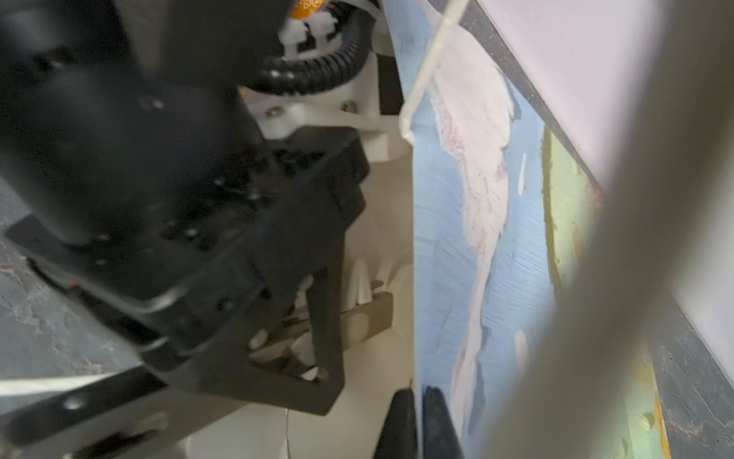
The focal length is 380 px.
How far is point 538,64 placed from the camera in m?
0.51

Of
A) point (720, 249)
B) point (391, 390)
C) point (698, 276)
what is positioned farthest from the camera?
point (698, 276)

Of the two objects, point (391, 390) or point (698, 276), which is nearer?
point (391, 390)

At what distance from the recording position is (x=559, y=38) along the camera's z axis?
0.47 m

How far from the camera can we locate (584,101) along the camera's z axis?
480mm

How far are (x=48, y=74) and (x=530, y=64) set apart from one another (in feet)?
1.85

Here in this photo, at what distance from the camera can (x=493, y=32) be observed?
1.637ft

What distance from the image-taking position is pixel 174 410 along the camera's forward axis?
11.7cm

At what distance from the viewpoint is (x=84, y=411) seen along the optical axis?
10.2 centimetres

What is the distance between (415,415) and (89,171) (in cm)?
8.1

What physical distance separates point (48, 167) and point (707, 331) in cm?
66.2

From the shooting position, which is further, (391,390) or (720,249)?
(720,249)

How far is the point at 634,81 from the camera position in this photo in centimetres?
43.0

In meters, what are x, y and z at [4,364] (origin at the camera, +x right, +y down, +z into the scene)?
(-0.177, 0.061, 0.220)

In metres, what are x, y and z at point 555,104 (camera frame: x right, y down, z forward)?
(0.272, -0.169, 0.507)

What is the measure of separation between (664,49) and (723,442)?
16.27 inches

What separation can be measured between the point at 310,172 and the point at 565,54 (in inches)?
20.50

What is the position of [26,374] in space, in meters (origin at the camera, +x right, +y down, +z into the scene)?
(-0.168, 0.066, 0.221)

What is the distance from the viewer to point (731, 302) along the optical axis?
1.440ft

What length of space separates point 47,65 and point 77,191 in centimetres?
2.3

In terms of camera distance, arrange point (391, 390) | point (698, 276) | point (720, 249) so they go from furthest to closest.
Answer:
1. point (698, 276)
2. point (720, 249)
3. point (391, 390)

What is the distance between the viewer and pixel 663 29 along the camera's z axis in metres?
0.39
